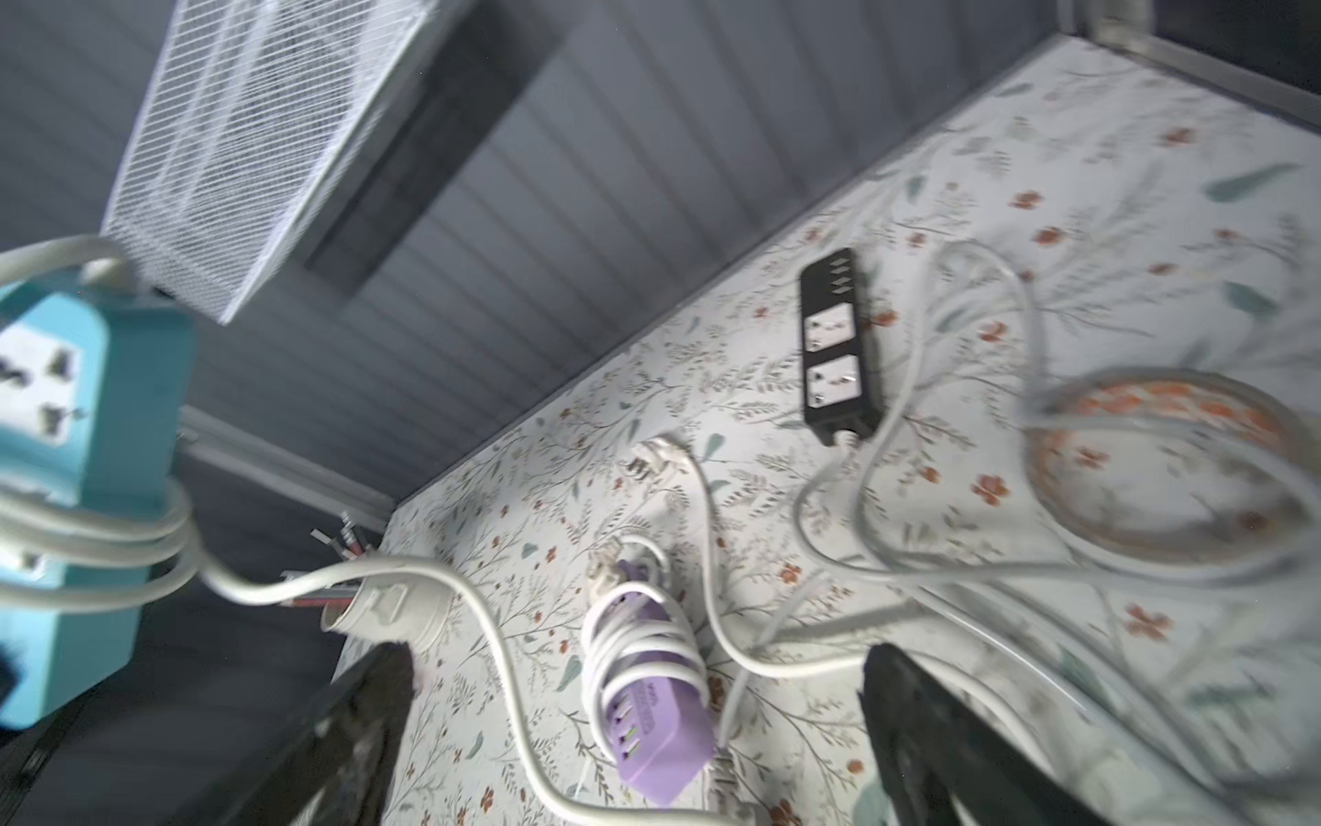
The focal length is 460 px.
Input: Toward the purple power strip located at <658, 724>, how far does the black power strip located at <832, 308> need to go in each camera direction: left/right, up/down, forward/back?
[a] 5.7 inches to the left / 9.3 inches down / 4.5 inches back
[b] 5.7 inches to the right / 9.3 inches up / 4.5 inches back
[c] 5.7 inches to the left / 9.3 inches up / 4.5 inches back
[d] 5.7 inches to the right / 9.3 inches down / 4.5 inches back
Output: [a] 5.7 inches to the left / 9.3 inches down / 4.5 inches back
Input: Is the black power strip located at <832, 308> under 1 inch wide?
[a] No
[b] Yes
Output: [a] No
